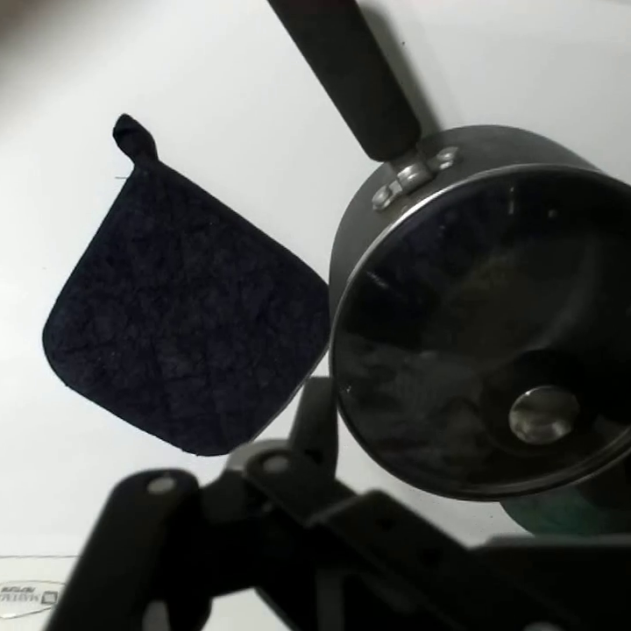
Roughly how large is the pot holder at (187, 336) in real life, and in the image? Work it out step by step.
True span ≈ 16.2 cm
Opposite edges: (90, 243), (283, 406)
Span in the image = sqrt((283 - 90)^2 + (406 - 243)^2) = 253 px
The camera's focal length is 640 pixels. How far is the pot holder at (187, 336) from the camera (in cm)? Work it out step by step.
Distance = focal length * true span / span in the image = 640 * 16.2 / 253 = 41.0 cm
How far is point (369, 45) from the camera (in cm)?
24.9
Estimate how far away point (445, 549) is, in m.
0.09
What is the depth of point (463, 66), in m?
0.38
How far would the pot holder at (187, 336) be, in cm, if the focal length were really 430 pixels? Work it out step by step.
Distance = focal length * true span / span in the image = 430 * 16.2 / 253 = 27.5 cm
